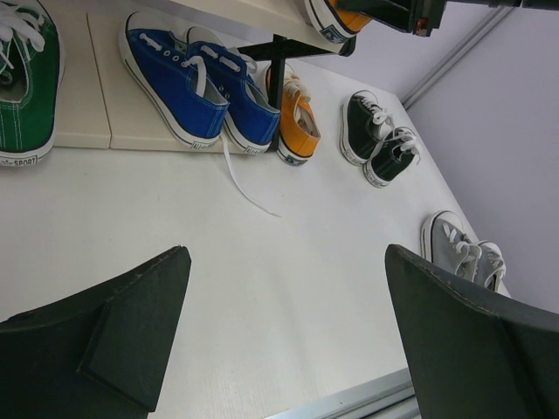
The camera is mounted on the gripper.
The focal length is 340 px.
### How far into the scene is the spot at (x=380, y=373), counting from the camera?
Around 46.9 centimetres.

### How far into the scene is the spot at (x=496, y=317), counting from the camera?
Around 7.2 centimetres.

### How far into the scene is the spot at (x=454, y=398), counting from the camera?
Around 8.8 centimetres.

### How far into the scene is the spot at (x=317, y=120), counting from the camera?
Around 72.6 centimetres.

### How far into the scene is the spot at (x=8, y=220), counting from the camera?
Around 33.4 centimetres.

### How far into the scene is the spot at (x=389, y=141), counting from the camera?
Around 72.3 centimetres.

